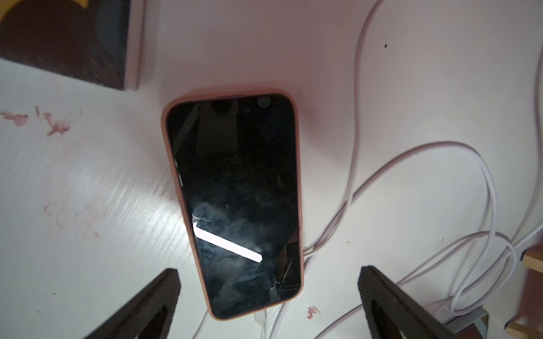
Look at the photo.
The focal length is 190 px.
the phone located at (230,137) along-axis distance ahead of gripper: 4.4 centimetres
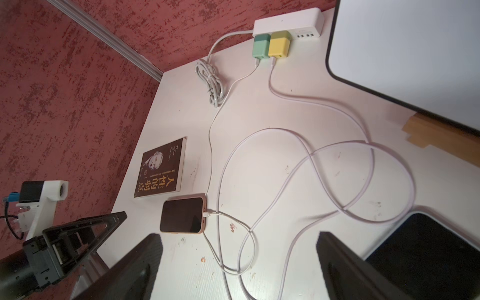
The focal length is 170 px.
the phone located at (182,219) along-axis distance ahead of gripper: 22.7 centimetres
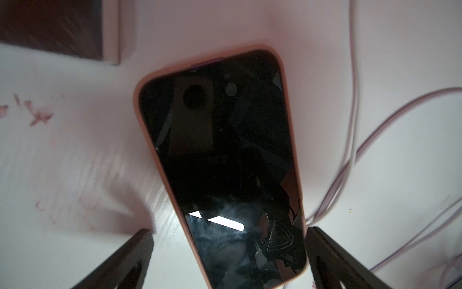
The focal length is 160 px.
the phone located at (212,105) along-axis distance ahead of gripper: 2.4 centimetres
